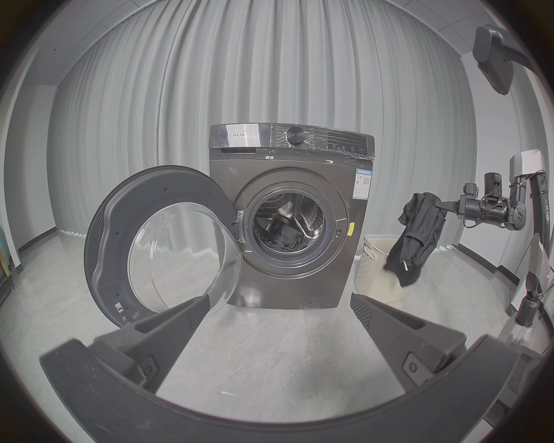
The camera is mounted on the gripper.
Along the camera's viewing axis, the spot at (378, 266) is 65 cm out.
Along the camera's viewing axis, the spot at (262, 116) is 85 cm out.
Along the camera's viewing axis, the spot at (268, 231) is 79 cm out.
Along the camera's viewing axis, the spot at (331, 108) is 85 cm out.
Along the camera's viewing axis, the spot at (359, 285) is 82 cm out.
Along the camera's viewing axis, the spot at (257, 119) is 87 cm out.
